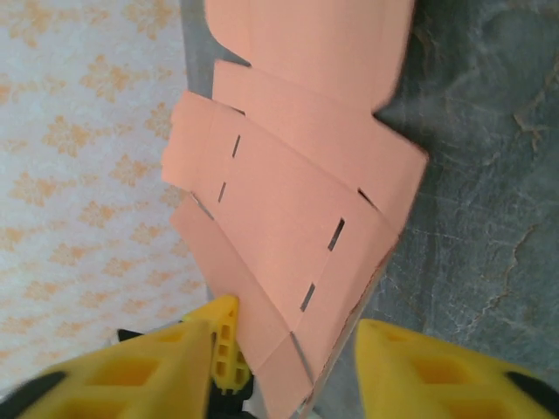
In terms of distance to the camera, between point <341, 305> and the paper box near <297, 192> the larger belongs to the paper box near <297, 192>.
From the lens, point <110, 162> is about 19 inches away.
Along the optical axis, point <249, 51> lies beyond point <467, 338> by 4 inches.
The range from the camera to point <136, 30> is 16 inches.
